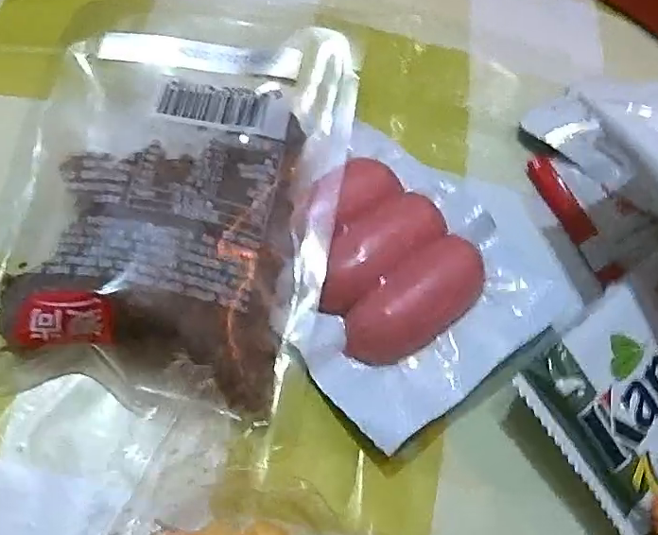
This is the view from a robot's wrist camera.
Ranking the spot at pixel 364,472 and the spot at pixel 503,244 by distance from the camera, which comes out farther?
the spot at pixel 503,244
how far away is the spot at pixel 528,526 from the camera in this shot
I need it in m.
approx. 0.162 m
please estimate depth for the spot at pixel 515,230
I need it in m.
approx. 0.200 m
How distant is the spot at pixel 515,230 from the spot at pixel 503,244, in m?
approx. 0.008 m
